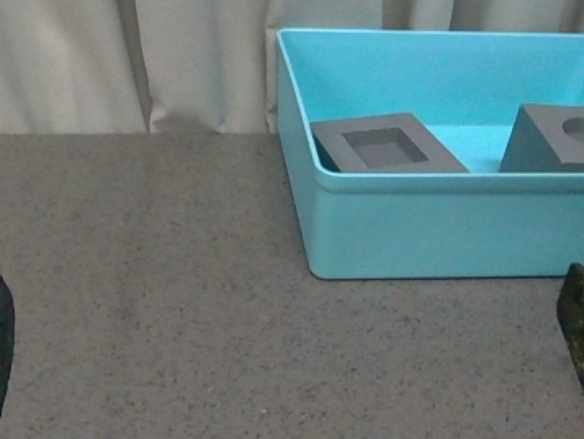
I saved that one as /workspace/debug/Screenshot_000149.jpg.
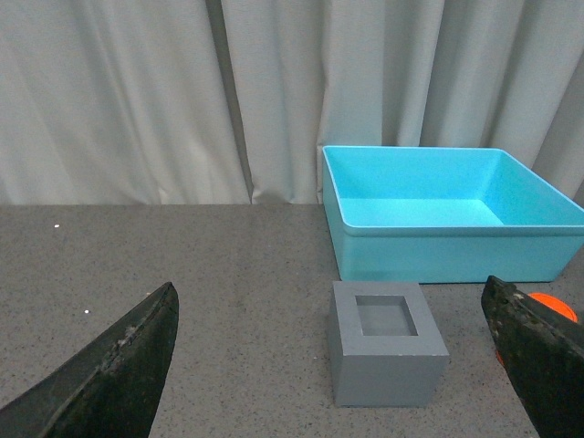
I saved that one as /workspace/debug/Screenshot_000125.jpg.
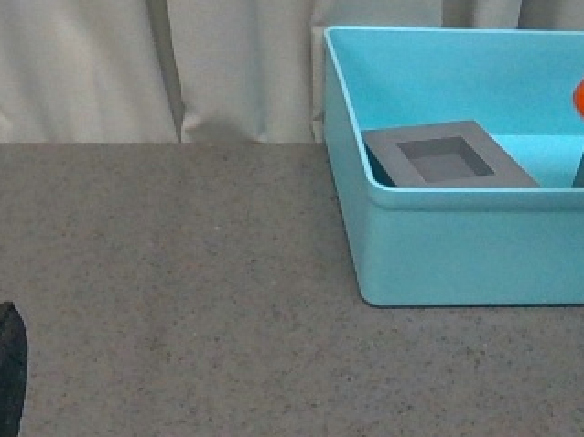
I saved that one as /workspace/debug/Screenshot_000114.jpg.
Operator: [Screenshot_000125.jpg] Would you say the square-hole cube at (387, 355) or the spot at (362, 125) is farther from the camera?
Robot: the spot at (362, 125)
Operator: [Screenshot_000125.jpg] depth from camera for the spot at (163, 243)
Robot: 55 cm
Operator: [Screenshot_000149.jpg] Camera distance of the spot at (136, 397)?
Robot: 40 cm
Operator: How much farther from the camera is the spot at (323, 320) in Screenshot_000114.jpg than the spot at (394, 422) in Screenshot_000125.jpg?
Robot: 14 cm
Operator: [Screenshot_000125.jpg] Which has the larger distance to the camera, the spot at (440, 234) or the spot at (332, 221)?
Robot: the spot at (332, 221)
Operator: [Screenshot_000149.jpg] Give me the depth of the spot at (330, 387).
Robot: 42 cm
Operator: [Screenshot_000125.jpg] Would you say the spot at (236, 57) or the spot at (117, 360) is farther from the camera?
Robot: the spot at (236, 57)
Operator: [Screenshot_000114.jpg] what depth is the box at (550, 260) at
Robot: 47 cm
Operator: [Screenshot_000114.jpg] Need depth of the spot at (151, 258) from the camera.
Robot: 52 cm
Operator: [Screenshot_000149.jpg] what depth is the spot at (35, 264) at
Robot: 48 cm
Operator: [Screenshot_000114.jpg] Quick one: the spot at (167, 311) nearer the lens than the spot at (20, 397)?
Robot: no
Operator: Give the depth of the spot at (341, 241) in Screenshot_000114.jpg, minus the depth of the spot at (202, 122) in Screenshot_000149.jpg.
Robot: -9 cm
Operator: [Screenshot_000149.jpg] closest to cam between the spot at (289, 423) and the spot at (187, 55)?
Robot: the spot at (289, 423)
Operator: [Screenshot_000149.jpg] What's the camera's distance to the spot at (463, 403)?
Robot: 42 cm
